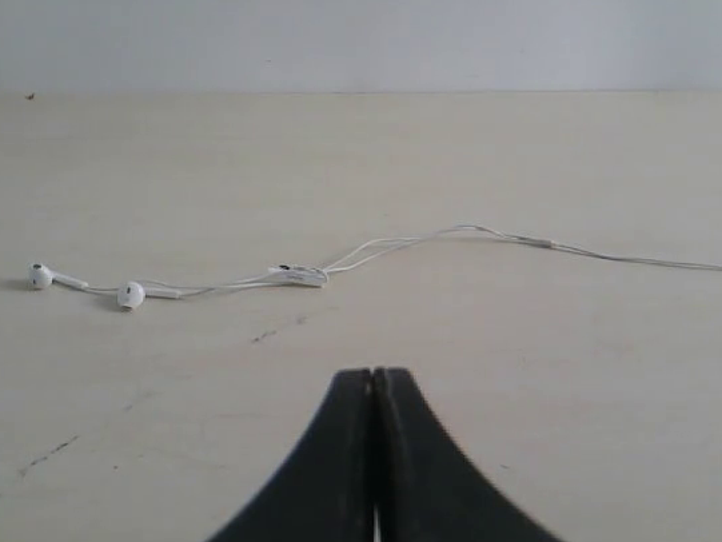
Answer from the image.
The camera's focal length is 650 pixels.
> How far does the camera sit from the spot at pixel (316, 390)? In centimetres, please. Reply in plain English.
It's roughly 34.9 cm from the lens.
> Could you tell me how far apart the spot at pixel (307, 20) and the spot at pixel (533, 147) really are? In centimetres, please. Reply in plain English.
24.4 cm
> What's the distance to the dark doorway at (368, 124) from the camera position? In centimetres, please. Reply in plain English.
No dark doorway in view, so I can't say.
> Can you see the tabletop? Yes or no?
Yes.
